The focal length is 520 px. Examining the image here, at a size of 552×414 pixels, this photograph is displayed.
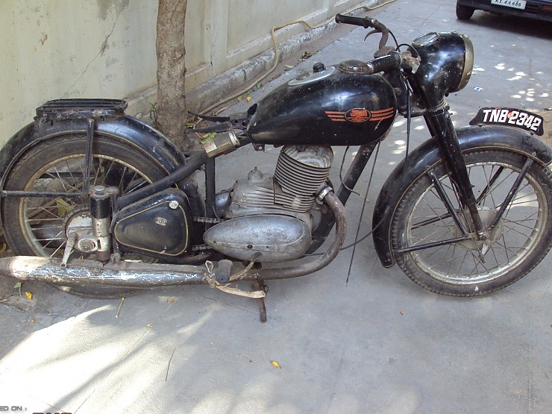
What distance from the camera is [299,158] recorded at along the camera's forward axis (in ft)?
7.23

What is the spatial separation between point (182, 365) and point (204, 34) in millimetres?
3011

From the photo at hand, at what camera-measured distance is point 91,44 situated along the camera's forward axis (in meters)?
3.27

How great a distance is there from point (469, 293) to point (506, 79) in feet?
13.0

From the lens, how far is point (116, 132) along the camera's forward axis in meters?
2.23

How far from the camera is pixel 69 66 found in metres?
3.14

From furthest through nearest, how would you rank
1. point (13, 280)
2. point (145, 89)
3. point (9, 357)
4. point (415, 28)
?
point (415, 28)
point (145, 89)
point (13, 280)
point (9, 357)

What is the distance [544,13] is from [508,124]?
6.02 meters

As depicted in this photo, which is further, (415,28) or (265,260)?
(415,28)

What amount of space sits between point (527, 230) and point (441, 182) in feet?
3.64

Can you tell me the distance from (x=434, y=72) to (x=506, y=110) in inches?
19.0

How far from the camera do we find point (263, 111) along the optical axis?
2164 mm

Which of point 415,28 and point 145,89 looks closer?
point 145,89

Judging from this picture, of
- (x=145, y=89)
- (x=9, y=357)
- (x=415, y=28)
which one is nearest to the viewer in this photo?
(x=9, y=357)

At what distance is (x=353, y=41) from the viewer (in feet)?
21.7

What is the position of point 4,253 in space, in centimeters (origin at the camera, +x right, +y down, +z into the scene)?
(-145, 25, 276)

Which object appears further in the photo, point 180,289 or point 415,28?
point 415,28

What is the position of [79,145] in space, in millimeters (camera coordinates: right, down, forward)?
(-850, -268, 2242)

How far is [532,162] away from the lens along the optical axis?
2401 millimetres

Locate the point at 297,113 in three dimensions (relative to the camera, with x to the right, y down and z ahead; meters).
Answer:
(0.09, -0.38, 2.10)

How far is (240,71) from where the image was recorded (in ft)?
16.0

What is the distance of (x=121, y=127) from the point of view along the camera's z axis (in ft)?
7.38

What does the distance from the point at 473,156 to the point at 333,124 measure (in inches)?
29.8
